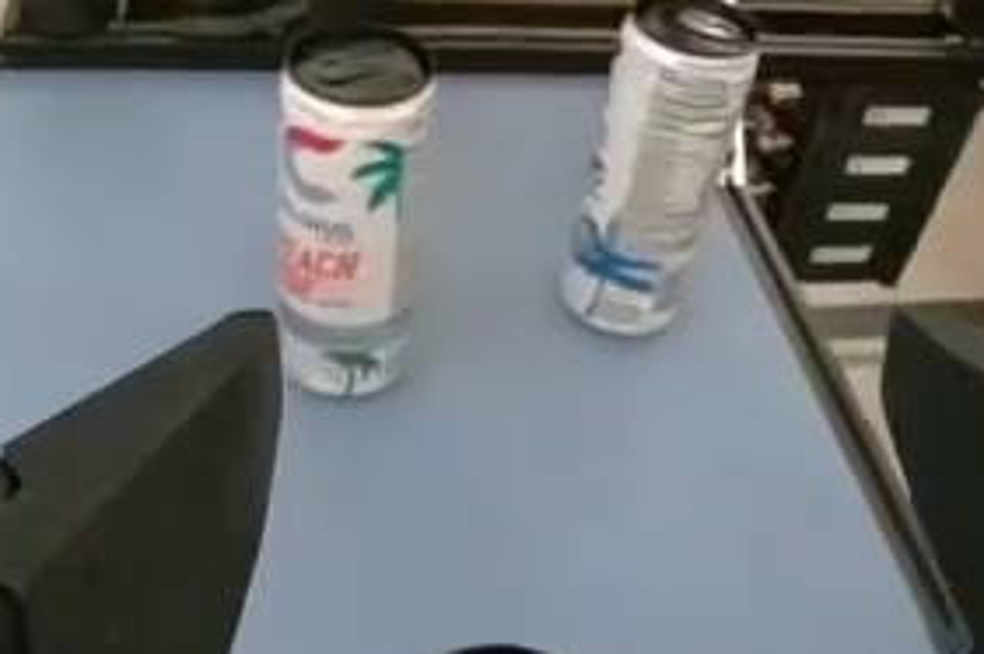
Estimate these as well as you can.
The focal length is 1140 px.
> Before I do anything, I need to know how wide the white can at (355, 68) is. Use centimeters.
Approximately 5.1 centimeters.
